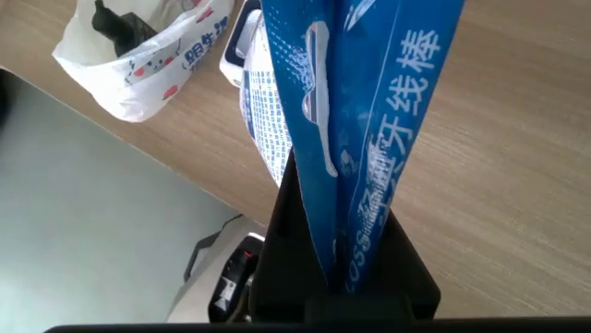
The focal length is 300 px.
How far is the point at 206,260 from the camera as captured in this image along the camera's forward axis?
1.19m

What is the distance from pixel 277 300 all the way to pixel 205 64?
471mm

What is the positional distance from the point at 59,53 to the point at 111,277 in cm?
121.4

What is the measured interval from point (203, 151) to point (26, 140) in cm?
168.6

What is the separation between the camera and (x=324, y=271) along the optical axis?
0.253 ft

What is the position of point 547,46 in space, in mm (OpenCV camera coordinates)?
(314, -148, 373)

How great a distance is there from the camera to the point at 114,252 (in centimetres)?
134.8

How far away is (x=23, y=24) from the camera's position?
597 mm

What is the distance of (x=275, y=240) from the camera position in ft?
0.28

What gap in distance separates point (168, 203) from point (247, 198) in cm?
105.7

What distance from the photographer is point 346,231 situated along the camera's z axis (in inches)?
2.93

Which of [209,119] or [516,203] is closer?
[516,203]

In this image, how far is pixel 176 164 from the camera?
45.4cm

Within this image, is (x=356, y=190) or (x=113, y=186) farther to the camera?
(x=113, y=186)

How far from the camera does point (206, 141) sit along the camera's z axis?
1.480 ft

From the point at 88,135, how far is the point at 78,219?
0.42 m

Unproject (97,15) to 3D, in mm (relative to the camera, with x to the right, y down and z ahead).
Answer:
(-241, -184, 366)

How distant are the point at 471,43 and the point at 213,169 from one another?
1.280 ft

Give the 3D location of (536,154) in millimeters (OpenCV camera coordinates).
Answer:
(289, -13, 358)

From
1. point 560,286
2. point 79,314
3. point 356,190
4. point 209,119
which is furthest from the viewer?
point 79,314

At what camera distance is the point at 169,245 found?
4.318 feet

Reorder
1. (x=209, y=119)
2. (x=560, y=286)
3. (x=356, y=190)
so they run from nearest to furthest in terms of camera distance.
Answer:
(x=356, y=190) → (x=560, y=286) → (x=209, y=119)

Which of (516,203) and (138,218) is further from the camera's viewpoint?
(138,218)
